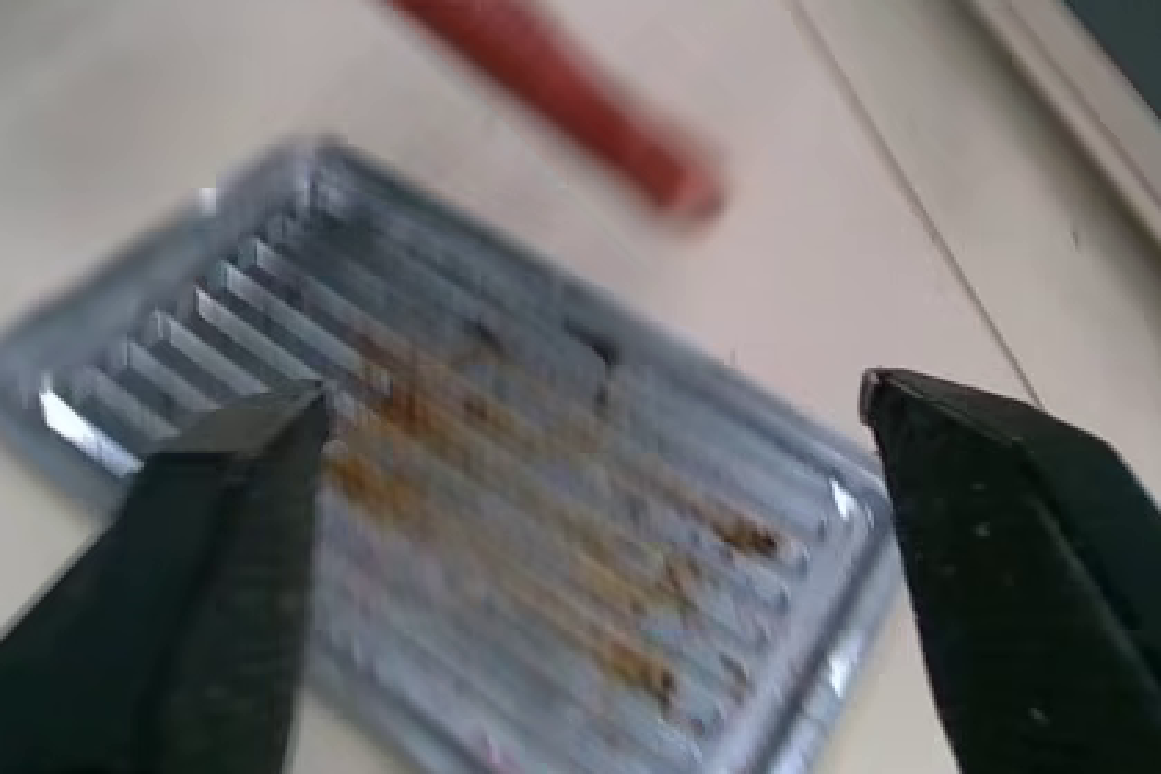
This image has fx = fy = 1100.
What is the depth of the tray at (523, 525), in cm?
29.1
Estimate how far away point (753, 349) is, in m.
0.328
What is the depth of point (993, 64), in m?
0.428
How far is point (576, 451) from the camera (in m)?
0.295
